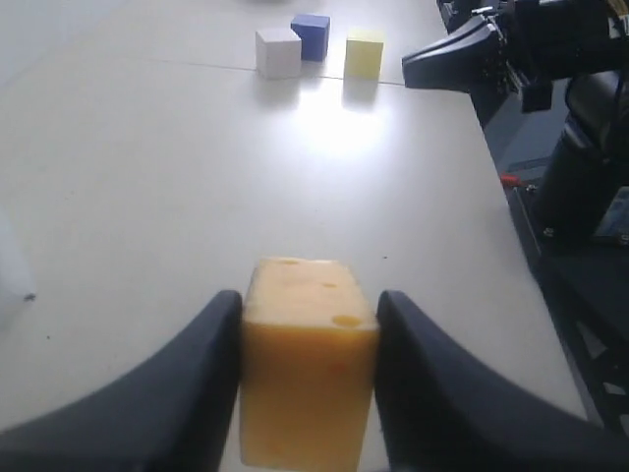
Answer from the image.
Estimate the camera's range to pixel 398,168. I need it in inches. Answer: Approx. 23.0 in.
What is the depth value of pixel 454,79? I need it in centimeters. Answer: Approx. 42.8 cm.
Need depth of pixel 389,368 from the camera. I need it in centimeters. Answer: Approx. 10.5 cm.
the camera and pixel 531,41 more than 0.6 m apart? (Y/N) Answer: N.
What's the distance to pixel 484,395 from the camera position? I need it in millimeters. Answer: Approx. 70 mm.
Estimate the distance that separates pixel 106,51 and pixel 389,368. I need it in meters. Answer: Approx. 0.884 m.
